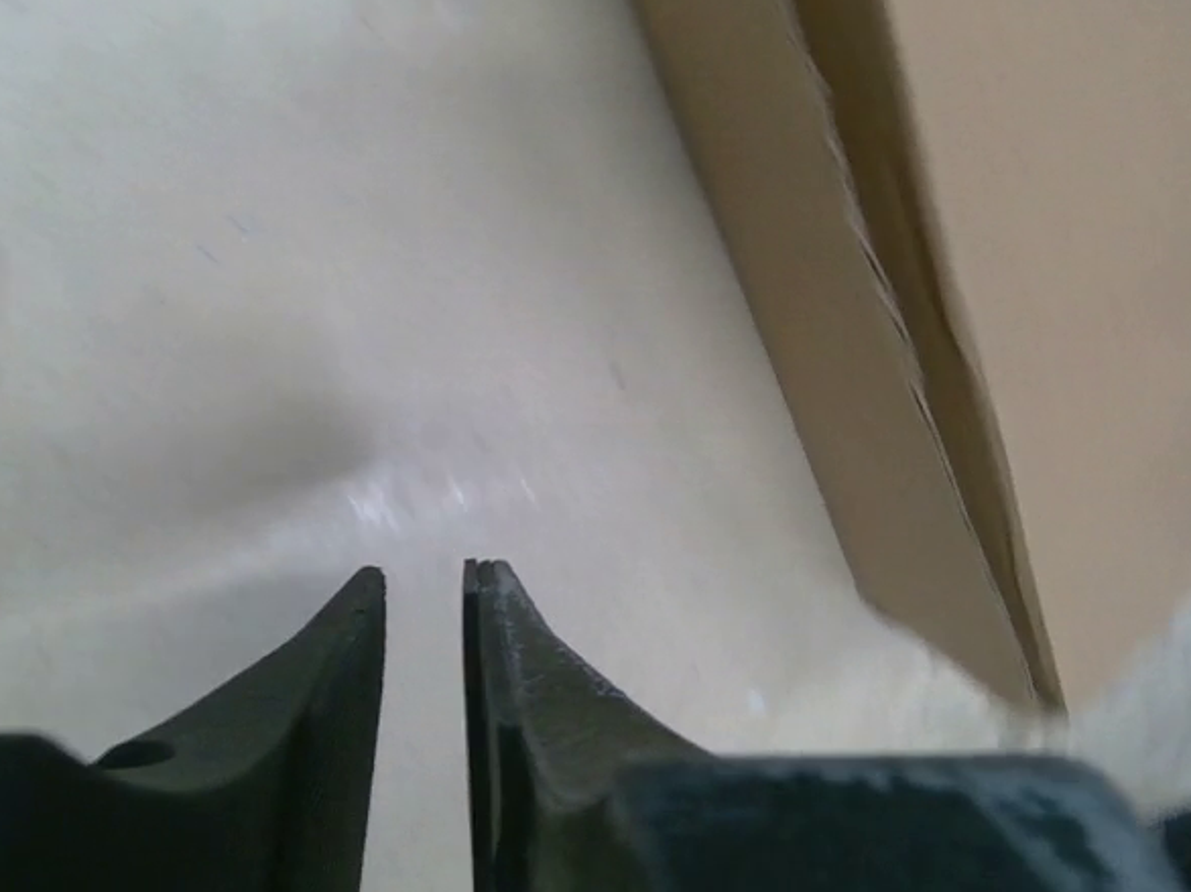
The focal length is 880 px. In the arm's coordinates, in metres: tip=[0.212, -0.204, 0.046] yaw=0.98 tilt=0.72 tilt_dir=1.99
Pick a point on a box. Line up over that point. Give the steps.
Box: pixel (1005, 118)
Spot straight below the gripper: (368, 506)
Gap right in the picture ≈ 0.094 m
Gap up in the picture ≈ 0.076 m
Picture right, in the arm's axes = (cos(yaw), sin(yaw)) = (cos(0.98), sin(0.98)) = (0.557, 0.830)
Picture up, in the arm's axes = (-sin(yaw), cos(yaw)) = (-0.830, 0.557)
Move = gap right * picture right + gap up * picture up = 0.094 * (0.557, 0.830) + 0.076 * (-0.830, 0.557) = (-0.011, 0.120) m
New position = tip + move = (0.212, -0.204) + (-0.011, 0.120) = (0.201, -0.084) m
Length of the move = sqrt((-0.011)^2 + 0.120^2) = 0.121 m
Already lined up (within 0.02 m)? 0.121 >= 0.02, so no
